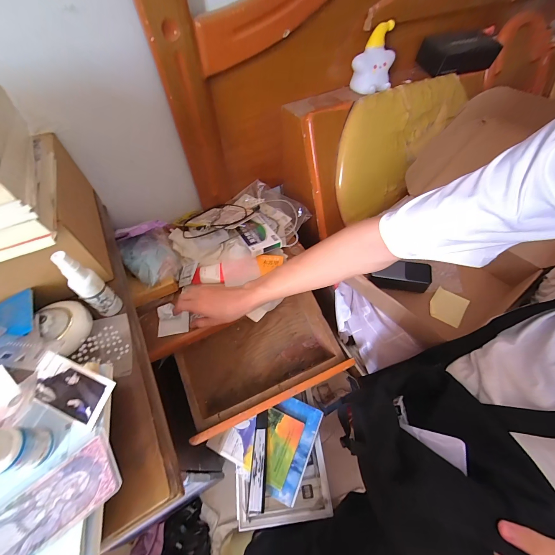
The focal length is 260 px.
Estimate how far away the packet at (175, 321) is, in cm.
54.0
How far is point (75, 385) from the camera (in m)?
0.266
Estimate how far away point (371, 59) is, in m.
0.605
